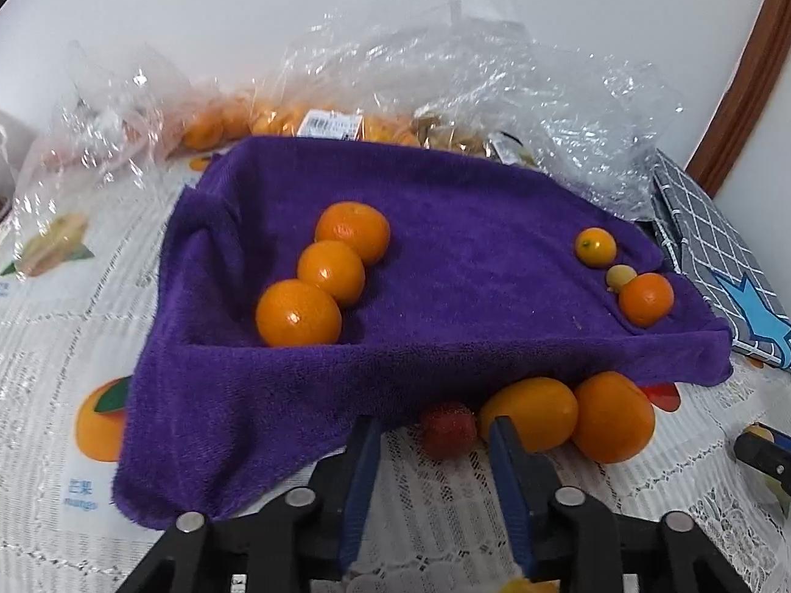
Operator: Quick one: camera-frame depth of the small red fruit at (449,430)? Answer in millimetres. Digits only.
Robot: 132
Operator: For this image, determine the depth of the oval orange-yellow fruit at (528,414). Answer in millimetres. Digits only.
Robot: 139
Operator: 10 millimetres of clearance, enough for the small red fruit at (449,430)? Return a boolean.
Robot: false
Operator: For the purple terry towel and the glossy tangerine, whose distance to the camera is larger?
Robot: purple terry towel
